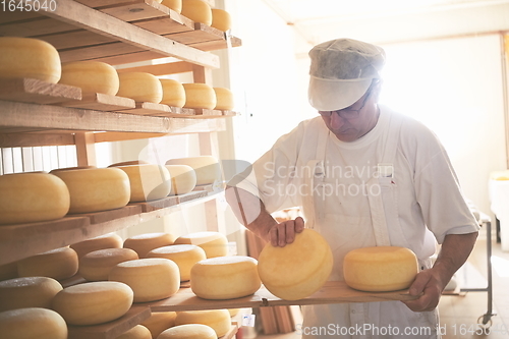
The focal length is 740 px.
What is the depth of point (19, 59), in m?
2.006
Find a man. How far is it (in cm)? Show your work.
Position in the image: (361, 191)
Edge pixels: (310, 51), (414, 336)
Span in the image = sqrt((414 - 310)**2 + (336 - 51)**2) = 303 px
Actual span ~ 104.1 cm
Depth = focal length * actual span / span in the image = 740 * 104.1 / 303 = 254.2 cm
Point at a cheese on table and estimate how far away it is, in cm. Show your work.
Position in the image: (93, 302)
Edge pixels: (52, 307), (131, 297)
Span in the image = sqrt((131 - 52)**2 + (307 - 297)**2) = 80 px
Actual span ~ 24.7 cm
Depth = focal length * actual span / span in the image = 740 * 24.7 / 80 = 228.5 cm
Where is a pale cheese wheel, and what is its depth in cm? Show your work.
Position in the image: (96, 188)
Edge pixels: (52, 171), (129, 190)
Span in the image = sqrt((129 - 52)**2 + (190 - 171)**2) = 79 px
Actual span ~ 24.5 cm
Depth = focal length * actual span / span in the image = 740 * 24.5 / 79 = 229.5 cm
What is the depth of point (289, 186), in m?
2.732
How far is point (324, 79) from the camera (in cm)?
247.5
